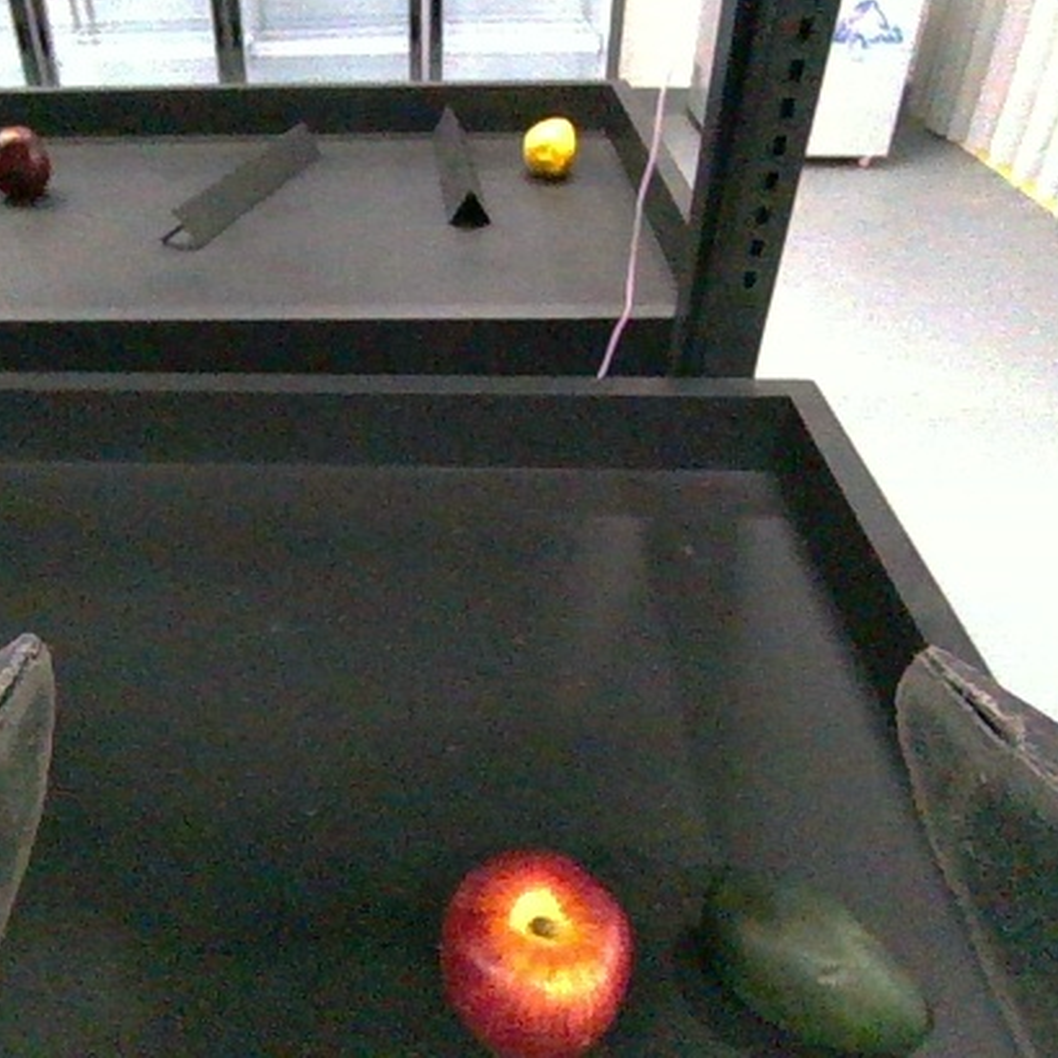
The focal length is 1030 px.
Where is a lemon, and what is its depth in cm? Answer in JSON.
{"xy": [549, 146], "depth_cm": 130.9}
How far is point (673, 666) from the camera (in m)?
0.64
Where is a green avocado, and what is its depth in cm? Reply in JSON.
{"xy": [790, 953], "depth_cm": 43.7}
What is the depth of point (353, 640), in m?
0.66
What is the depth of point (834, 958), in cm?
43.1
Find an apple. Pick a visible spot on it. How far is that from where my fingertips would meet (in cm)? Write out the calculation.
Where the fingertips would meet: at (472, 680), depth: about 10.0 cm
Apple: at (536, 940), depth: about 42.8 cm
Forward = object depth - fingertip depth = 42.8 - 10.0 = 32.8 cm
Right of the fingertips: about 5.3 cm
Down from the fingertips: about 18.2 cm
Total distance = sqrt(forward^2 + right^2 + down^2) = sqrt(32.8^2 + 5.3^2 + 18.2^2) = 37.9 cm
